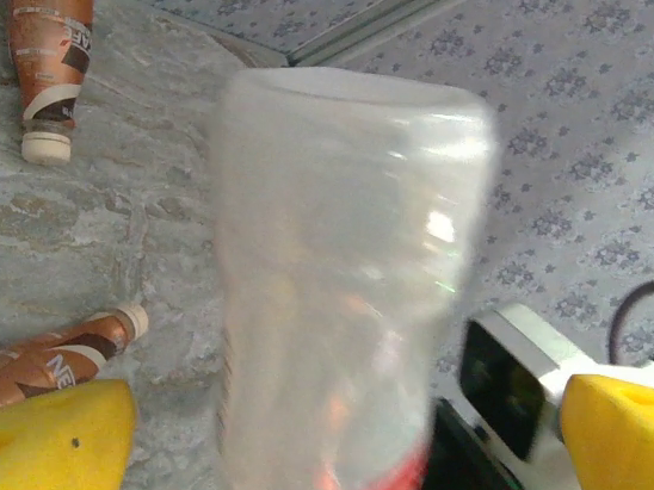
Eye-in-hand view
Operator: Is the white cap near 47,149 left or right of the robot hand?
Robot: Left.
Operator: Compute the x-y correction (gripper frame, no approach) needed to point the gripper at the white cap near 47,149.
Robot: Left by 22.4 cm; down by 2.6 cm.
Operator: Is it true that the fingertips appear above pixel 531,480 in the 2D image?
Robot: Yes.
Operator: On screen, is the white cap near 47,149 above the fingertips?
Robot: Yes.
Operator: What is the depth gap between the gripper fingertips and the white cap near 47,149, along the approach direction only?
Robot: 26.9 cm.
